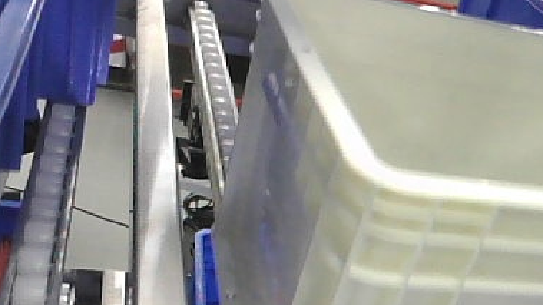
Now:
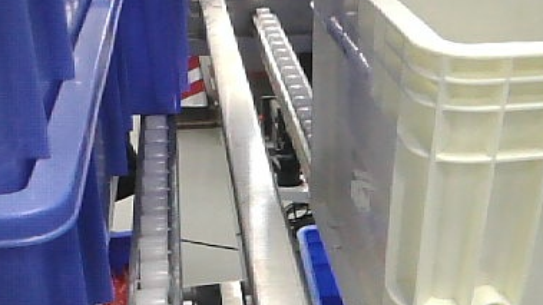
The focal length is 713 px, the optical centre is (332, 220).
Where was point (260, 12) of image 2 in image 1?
[197, 5]
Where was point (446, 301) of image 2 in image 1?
out of view
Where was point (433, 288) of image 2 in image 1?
out of view
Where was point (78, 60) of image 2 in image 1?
out of view
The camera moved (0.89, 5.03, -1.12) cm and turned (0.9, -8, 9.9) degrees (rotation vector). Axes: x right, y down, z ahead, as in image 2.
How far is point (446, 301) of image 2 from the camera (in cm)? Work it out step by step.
Match in image 1: out of view, so can't triangulate
Depth by eye ~ 36.6 cm
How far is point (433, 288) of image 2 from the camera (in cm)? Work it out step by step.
Match in image 1: out of view, so can't triangulate
Depth by eye ~ 36.5 cm
